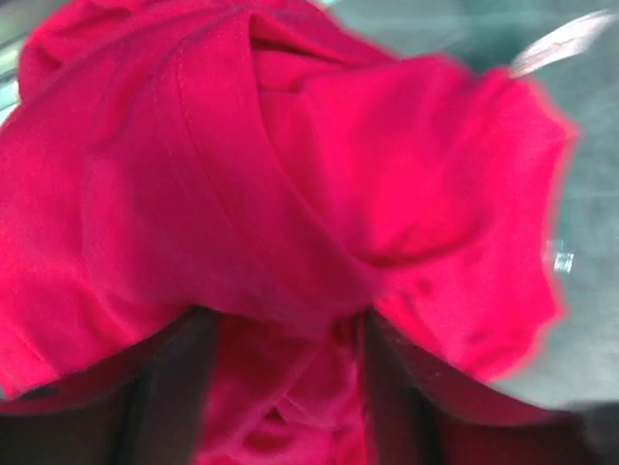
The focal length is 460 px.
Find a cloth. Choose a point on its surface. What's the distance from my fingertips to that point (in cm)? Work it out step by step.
Where the fingertips would meet: pixel (286, 311), depth: about 14.9 cm
Cloth: pixel (210, 148), depth: about 11.4 cm
Ahead = object depth - fingertip depth = 11.4 - 14.9 = -3.5 cm
Right of the fingertips: about -1.7 cm
Down from the fingertips: about -4.4 cm
Straight-line distance = sqrt(ahead^2 + right^2 + down^2) = sqrt((-3.5)^2 + (-1.7)^2 + (-4.4)^2) = 5.9 cm
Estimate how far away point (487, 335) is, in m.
0.169
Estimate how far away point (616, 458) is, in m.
0.031
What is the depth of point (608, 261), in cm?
23.4
